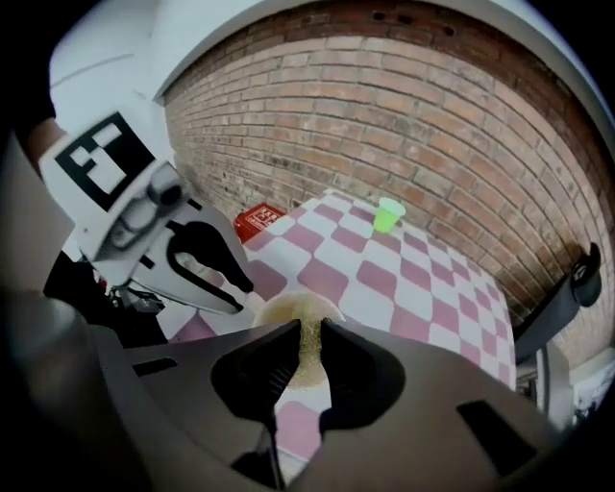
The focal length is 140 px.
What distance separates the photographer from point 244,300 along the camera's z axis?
214mm

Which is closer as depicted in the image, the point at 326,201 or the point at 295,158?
the point at 326,201

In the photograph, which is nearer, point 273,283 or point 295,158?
point 273,283

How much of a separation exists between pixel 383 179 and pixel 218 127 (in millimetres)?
992

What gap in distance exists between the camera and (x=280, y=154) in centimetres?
57.2

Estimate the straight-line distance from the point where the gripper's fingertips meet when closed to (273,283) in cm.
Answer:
14.6

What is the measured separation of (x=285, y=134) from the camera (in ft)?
1.637

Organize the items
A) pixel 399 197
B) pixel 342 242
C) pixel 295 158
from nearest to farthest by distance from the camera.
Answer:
pixel 342 242, pixel 399 197, pixel 295 158

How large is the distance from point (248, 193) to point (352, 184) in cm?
66.8

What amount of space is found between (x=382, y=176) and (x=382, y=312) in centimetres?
40.9

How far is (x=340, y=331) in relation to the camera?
0.279ft

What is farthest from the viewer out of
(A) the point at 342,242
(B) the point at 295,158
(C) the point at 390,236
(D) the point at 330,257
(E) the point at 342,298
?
(B) the point at 295,158

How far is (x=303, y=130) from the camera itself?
1.496ft

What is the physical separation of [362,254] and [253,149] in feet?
2.400

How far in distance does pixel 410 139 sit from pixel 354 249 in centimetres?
36.3

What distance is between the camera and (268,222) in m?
0.695

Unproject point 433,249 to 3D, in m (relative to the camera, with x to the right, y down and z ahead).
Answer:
(0.386, 0.002, 0.371)

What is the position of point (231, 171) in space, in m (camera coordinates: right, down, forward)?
(-0.519, -0.510, 0.824)

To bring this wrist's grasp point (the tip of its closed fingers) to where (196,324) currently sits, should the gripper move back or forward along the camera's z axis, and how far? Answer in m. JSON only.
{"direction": "forward", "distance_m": 0.067}

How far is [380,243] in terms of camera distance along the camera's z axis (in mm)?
350

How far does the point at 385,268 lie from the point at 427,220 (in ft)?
0.939

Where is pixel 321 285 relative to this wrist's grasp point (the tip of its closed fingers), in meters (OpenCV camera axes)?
(0.028, 0.013, 0.145)

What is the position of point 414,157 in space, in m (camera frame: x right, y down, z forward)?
(0.305, -0.267, 0.326)

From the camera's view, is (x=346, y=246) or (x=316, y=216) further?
(x=316, y=216)

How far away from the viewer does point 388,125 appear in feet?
1.030

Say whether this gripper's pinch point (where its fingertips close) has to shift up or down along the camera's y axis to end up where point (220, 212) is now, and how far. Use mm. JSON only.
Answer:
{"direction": "up", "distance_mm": 92}

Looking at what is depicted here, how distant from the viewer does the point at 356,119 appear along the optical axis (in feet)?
1.144
